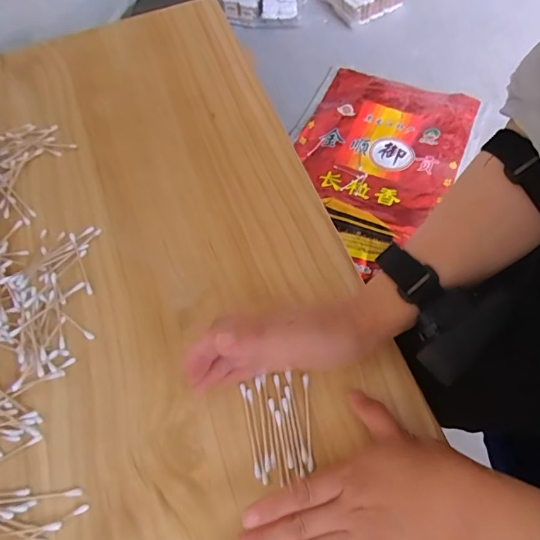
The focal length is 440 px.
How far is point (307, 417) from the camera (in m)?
0.34
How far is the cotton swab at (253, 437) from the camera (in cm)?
33.9
